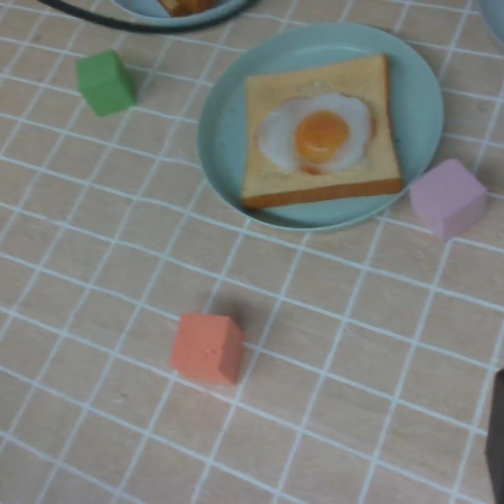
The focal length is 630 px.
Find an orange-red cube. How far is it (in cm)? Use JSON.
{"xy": [208, 349], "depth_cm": 40.7}
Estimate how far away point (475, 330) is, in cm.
40.7
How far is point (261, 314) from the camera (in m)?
0.447
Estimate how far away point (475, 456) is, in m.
0.375
